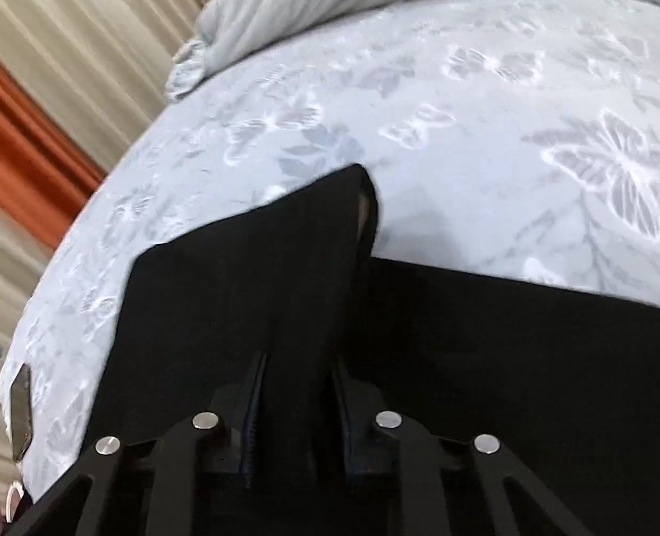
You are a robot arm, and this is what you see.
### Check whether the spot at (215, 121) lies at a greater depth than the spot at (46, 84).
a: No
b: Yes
a: No

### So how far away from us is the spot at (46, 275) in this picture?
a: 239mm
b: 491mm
b: 491mm

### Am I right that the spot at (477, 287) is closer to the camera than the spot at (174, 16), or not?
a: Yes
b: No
a: Yes

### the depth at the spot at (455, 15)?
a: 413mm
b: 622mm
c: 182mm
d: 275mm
a: 413mm

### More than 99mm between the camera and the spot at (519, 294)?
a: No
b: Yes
b: Yes

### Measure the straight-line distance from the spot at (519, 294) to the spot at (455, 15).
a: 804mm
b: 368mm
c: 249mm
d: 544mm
d: 544mm

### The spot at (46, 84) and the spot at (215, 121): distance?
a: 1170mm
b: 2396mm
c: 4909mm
a: 1170mm

